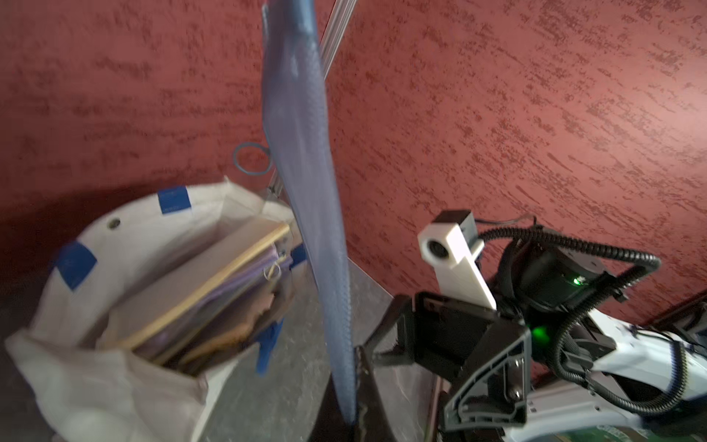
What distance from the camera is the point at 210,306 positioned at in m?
0.319

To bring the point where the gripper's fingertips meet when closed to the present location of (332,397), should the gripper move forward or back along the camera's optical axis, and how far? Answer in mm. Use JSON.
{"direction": "back", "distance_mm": 26}

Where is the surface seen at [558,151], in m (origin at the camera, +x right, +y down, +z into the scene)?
(0.462, -0.142, 0.551)

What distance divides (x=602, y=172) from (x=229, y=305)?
29.95 inches

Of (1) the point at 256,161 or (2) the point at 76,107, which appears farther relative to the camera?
(1) the point at 256,161

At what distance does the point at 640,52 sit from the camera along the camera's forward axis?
45.7 centimetres

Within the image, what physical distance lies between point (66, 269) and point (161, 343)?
112mm

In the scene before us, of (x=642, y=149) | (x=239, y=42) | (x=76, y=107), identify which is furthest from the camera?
(x=642, y=149)

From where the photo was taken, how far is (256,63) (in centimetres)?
51.9

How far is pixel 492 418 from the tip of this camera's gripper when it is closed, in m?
0.139

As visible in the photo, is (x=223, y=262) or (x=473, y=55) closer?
(x=223, y=262)

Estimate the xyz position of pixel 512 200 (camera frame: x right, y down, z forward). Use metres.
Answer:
(0.403, -0.043, 0.620)

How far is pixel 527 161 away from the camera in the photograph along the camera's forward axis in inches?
22.87

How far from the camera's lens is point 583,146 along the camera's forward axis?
531 mm

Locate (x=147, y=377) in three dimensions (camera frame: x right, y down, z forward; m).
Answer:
(-0.173, 0.126, 0.211)

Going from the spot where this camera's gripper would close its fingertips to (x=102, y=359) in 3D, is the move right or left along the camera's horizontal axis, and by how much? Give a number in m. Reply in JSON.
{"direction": "left", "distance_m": 0.205}

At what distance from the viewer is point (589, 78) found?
0.495m

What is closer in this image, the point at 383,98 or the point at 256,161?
the point at 383,98

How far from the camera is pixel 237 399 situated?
1.355 ft

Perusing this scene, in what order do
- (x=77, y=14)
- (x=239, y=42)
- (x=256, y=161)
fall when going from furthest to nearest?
(x=256, y=161) → (x=239, y=42) → (x=77, y=14)

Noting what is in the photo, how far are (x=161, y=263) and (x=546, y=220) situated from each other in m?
0.808

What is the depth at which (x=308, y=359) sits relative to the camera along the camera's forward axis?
1.699 feet

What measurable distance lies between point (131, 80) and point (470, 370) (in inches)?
20.46

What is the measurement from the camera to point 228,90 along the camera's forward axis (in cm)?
50.5

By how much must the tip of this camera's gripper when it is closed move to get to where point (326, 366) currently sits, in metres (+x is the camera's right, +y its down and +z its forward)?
(-0.052, 0.242, 0.432)

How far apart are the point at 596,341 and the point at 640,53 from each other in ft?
1.745

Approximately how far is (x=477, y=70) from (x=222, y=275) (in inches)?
25.37
